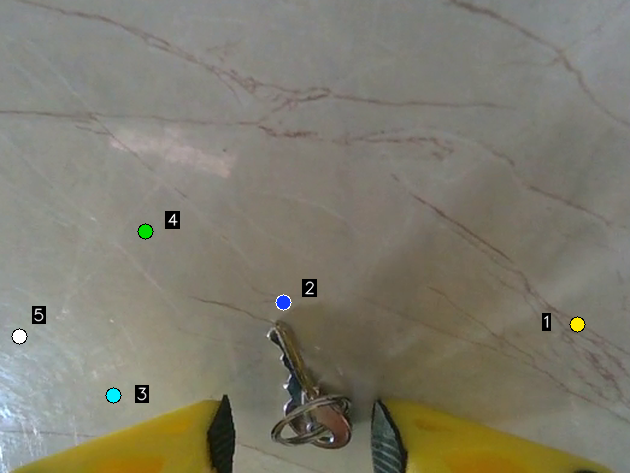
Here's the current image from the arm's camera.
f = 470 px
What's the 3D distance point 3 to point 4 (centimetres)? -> 4.7
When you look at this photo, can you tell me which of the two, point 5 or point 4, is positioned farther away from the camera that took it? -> point 5
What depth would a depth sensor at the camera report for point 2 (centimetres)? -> 8.2
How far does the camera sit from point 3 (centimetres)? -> 10.4
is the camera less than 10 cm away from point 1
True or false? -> true
